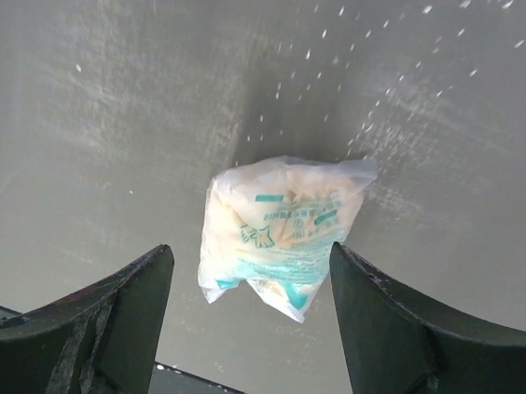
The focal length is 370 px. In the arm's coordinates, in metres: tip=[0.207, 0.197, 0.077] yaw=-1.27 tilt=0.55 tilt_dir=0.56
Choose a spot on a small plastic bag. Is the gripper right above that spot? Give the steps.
Small plastic bag: at (277, 213)
Spot straight below the gripper: (260, 224)
Error right in the image ≈ 0.007 m
Error up in the image ≈ 0.004 m
Image right, in the arm's axes = (cos(yaw), sin(yaw)) = (cos(-1.27), sin(-1.27)) = (0.296, -0.955)
Image up, in the arm's axes = (-sin(yaw), cos(yaw)) = (0.955, 0.296)
Move = error right × image right + error up × image up = 0.007 × (0.296, -0.955) + 0.004 × (0.955, 0.296) = (0.006, -0.006) m
Target = tip + move = (0.207, 0.197) + (0.006, -0.006) = (0.213, 0.191) m
Length of the move = √(0.006² + (-0.006)²) = 0.008 m
Lined up (within 0.02 m)? 0.008 < 0.02, so yes
